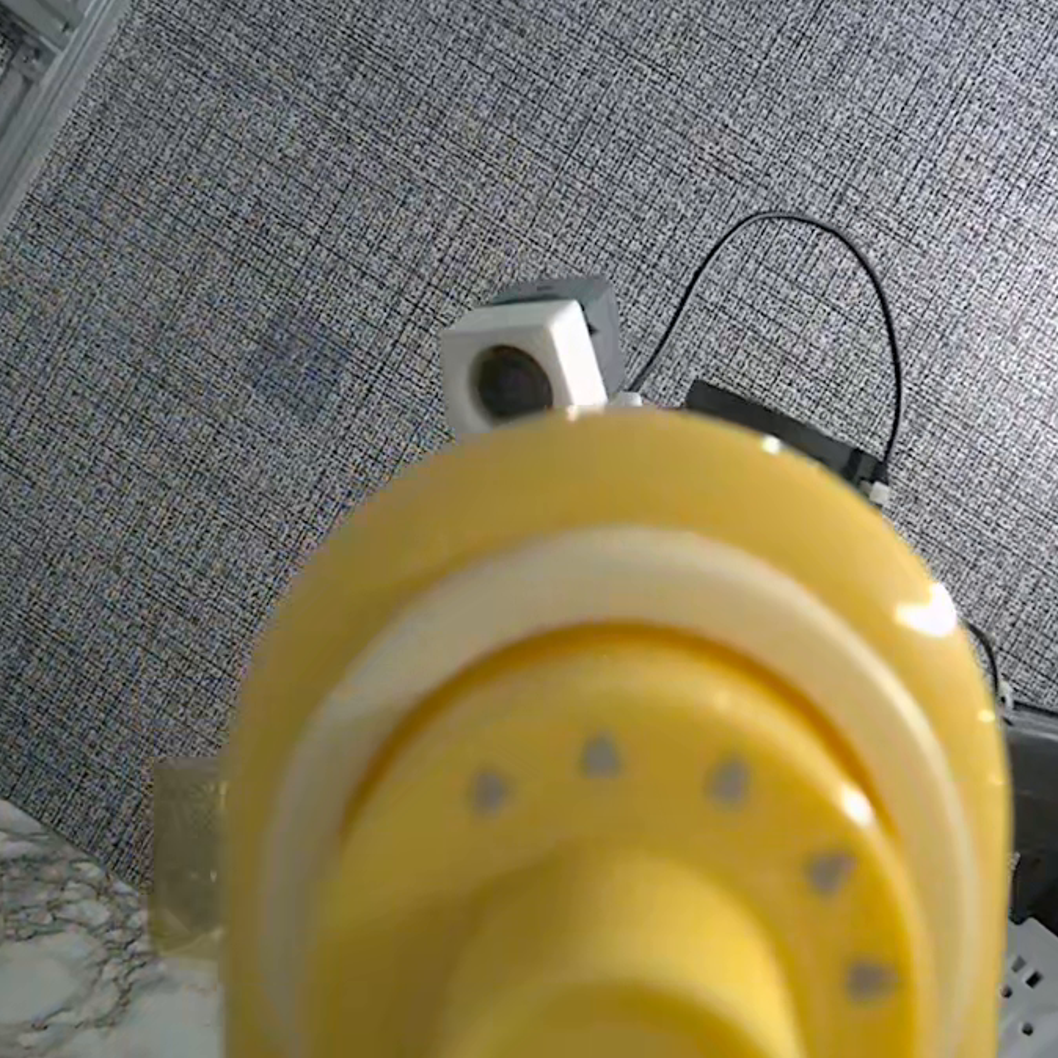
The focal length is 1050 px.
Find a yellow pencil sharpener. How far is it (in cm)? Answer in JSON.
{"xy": [611, 843], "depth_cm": 5.8}
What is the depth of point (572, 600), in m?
0.06
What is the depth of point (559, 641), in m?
0.06
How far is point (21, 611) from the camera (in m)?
0.78
